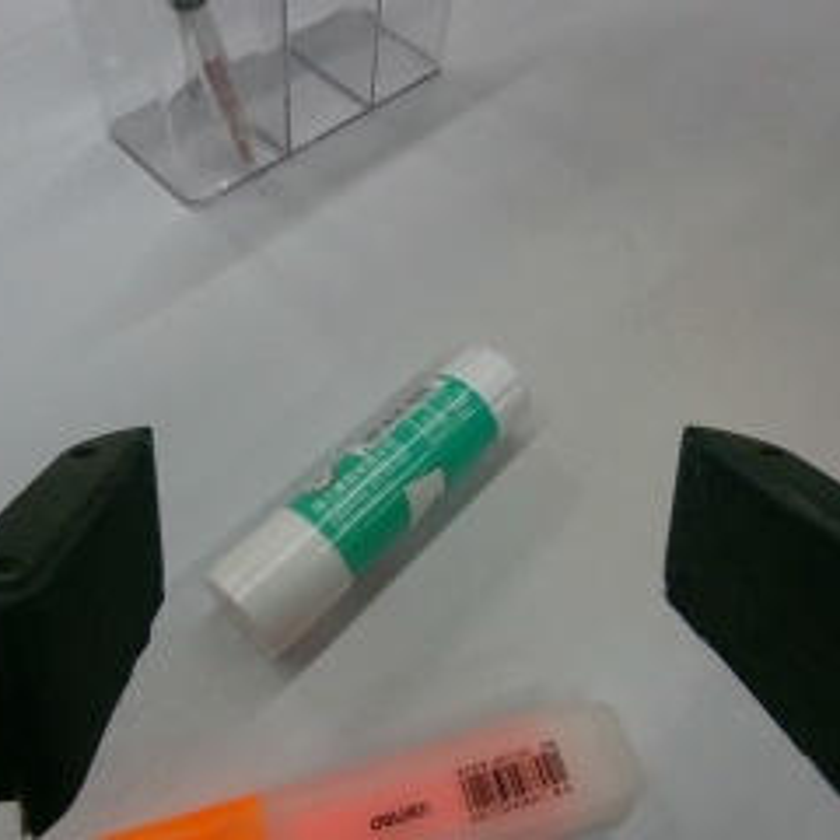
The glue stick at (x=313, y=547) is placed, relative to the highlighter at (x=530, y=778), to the left in this shot.
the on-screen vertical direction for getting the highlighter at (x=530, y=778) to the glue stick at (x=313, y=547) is up
